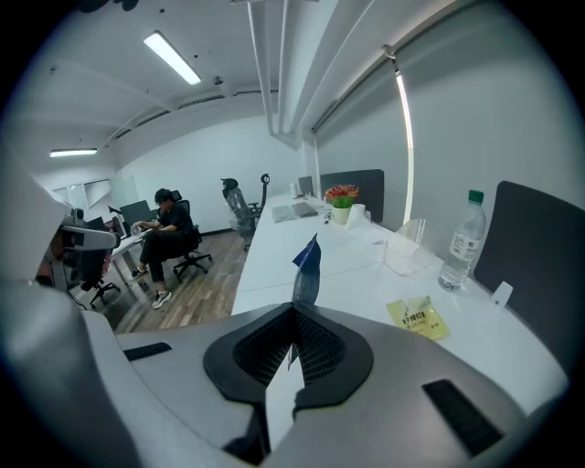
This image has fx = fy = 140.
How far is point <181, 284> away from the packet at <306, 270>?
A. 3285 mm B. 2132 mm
B
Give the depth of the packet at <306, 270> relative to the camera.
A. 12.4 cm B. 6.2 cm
A
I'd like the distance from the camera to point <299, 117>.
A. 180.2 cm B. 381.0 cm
A
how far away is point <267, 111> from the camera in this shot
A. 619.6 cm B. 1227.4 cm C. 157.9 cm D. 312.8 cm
C
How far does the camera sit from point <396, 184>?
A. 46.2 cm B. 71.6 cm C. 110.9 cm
B
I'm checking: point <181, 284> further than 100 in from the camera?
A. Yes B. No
B
